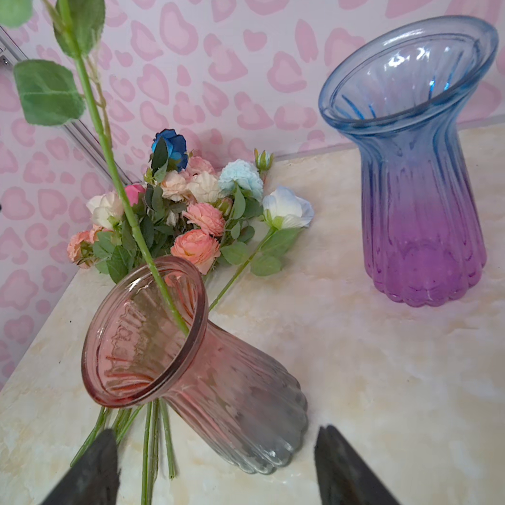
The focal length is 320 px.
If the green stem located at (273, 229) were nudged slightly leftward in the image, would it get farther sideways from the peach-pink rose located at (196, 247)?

No.

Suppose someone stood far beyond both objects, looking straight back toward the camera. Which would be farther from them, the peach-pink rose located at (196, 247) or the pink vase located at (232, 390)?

The pink vase.

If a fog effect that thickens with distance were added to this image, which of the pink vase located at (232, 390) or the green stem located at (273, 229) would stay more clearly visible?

The pink vase.

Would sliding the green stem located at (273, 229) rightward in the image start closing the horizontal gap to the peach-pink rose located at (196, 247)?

No.

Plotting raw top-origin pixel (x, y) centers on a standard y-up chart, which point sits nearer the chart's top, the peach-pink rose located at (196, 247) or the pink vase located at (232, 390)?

The pink vase.

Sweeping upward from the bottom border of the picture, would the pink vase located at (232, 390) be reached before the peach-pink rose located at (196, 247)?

Yes.

